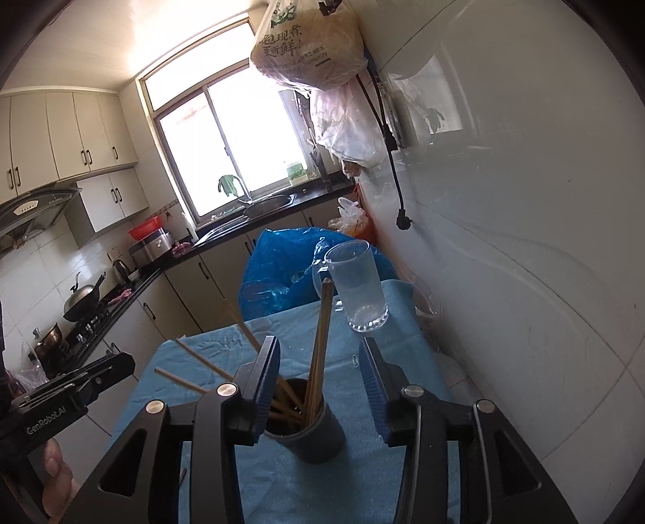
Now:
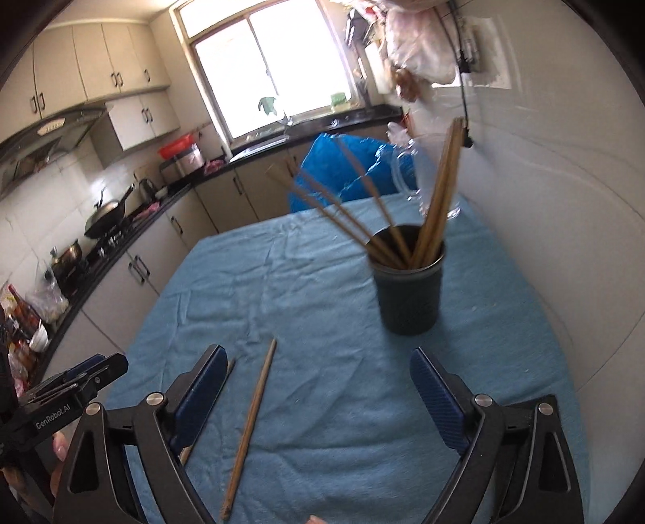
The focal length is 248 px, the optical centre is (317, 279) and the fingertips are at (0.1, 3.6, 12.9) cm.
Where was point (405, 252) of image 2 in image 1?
[298, 402]
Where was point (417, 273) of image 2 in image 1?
[304, 432]
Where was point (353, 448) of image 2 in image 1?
out of view
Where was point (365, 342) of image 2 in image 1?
[279, 466]
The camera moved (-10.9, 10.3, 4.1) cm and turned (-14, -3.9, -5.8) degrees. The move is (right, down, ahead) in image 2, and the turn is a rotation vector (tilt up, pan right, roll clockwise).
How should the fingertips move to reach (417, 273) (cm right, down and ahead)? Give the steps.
In image 1: (304, 432)
Lens distortion: too large to triangulate
Depth by eye ≈ 19.9 cm
Right of the camera ≈ 8.5 cm
Down from the camera ≈ -0.5 cm
Offset = (right, down, depth) - fingertips = (8.5, -0.5, 19.9) - (0.1, 3.6, 12.9) = (8.4, -4.1, 7.0) cm
Between the fingers? no
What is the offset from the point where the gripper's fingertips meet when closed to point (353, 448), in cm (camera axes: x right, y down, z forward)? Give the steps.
In image 1: out of view, so can't triangulate
Depth by eye ≈ 18.9 cm
Right of the camera ≈ 3.3 cm
Down from the camera ≈ 15.6 cm
Offset = (right, down, depth) - fingertips = (3.3, 15.6, 18.9) - (0.1, 3.6, 12.9) = (3.2, 12.0, 6.0) cm
Between the fingers? no
